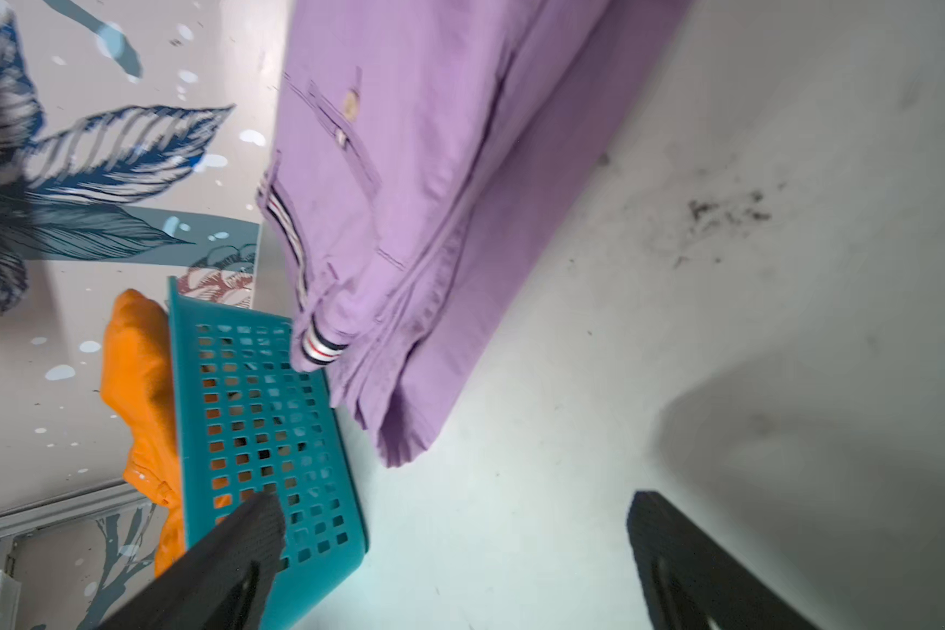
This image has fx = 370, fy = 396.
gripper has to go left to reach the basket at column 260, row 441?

Yes.

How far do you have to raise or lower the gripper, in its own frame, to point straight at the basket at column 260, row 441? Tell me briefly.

The gripper should go 9.9 centimetres down.

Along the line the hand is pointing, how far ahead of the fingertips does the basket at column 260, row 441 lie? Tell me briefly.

Close to 11.6 centimetres.

